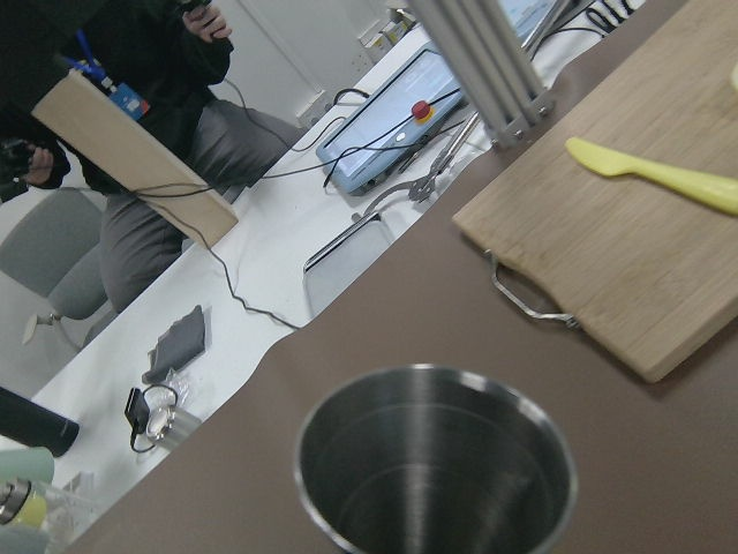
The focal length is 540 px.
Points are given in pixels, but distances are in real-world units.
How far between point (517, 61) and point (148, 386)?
756 mm

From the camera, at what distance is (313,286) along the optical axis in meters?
0.735

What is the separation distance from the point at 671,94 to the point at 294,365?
40.9cm

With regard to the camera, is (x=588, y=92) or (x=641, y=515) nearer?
(x=641, y=515)

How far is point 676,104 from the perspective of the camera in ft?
1.381

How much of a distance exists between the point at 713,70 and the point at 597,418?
0.294 m

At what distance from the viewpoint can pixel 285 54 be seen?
2.238 metres

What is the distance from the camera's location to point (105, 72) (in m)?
1.290

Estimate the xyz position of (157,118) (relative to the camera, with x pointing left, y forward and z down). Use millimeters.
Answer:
(518, 1307, -395)

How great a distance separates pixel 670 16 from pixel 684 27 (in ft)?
0.156

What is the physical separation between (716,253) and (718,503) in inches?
5.81

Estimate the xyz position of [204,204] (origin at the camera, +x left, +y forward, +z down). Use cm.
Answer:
(33.0, 107.2, -15.0)

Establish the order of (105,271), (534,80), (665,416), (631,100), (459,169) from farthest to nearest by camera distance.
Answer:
(105,271), (459,169), (534,80), (631,100), (665,416)

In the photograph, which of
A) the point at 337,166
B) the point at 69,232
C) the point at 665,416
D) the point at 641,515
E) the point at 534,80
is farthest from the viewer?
the point at 69,232

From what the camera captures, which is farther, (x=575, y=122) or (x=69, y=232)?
(x=69, y=232)

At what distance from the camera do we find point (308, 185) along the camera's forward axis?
1.016 metres

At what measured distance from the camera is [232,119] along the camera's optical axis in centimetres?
131.3

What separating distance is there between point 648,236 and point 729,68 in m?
0.165

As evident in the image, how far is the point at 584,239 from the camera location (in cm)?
39.6

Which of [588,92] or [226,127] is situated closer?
[588,92]

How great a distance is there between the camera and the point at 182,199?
1.050 m

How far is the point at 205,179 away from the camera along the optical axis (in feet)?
4.414

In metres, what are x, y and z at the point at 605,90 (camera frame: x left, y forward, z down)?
(-0.212, 0.481, -0.170)
